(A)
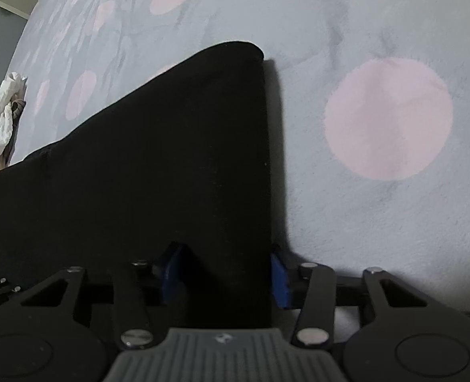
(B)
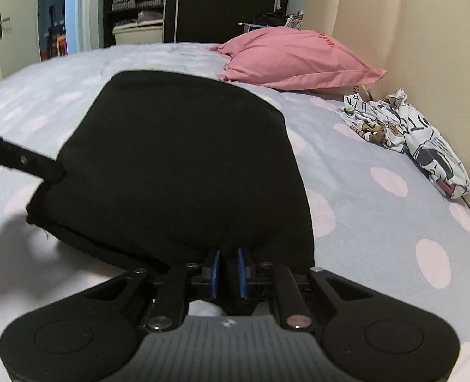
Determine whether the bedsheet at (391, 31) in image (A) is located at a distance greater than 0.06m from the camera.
yes

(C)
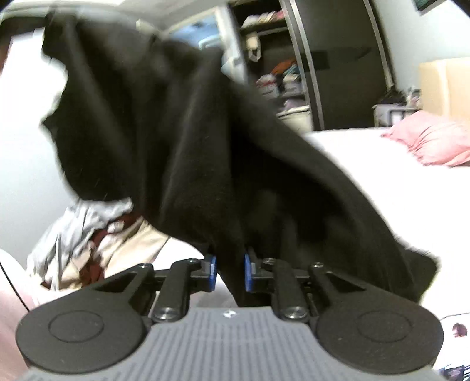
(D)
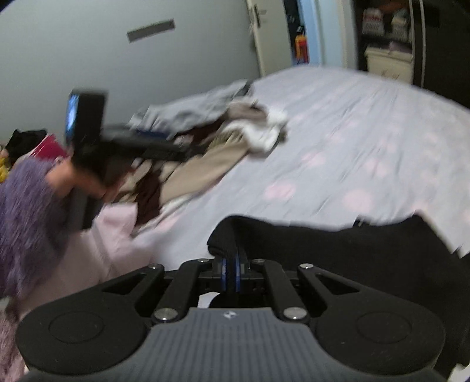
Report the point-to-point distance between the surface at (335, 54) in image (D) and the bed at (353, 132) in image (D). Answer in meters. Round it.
3.18

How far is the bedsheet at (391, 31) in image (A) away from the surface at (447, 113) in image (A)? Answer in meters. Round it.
0.06

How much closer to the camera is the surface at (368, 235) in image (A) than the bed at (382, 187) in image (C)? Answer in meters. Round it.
0.46

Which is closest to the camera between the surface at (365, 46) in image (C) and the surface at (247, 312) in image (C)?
surface at (247, 312) in image (C)

